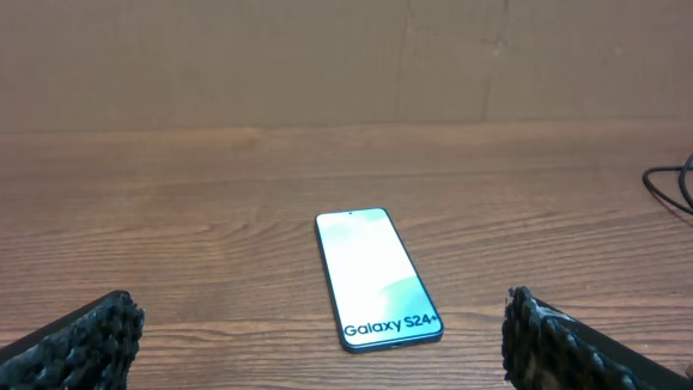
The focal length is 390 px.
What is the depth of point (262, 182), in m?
0.47
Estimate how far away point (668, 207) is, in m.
0.42
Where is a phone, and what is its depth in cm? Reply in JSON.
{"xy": [388, 317], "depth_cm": 28.8}
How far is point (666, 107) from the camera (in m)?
0.66
